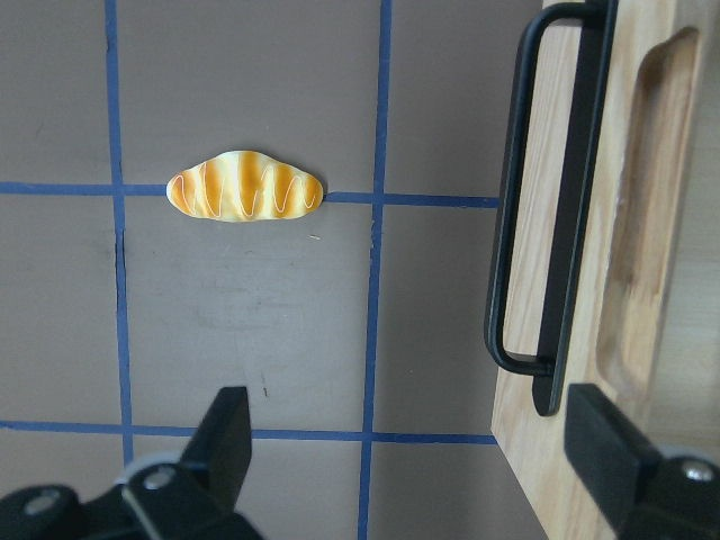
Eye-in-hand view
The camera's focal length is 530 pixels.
How far does the camera sit from point (182, 81)? Say it as you would aloud. -> Forty-seven centimetres.
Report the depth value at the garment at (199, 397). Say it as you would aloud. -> Not in frame.
Does this frame include the handle? Yes or no? -> Yes.
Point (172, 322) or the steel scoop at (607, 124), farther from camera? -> No steel scoop in view.
